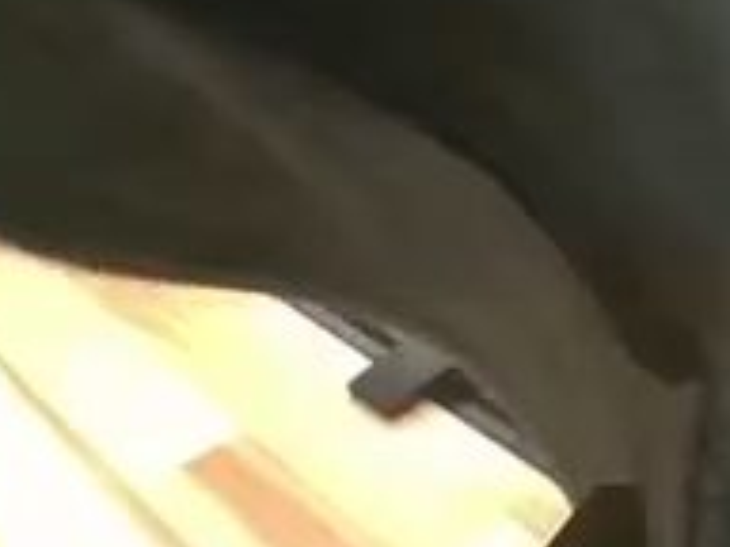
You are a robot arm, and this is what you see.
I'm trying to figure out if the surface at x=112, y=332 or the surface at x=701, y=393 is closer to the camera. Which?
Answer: the surface at x=701, y=393
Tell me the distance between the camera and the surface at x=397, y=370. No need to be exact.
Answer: ~444mm
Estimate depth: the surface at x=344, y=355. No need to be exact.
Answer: ~472mm
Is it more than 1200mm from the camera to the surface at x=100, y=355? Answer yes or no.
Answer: no
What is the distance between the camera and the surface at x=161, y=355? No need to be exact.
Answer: ~494mm
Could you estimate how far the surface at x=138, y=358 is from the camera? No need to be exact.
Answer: ~494mm
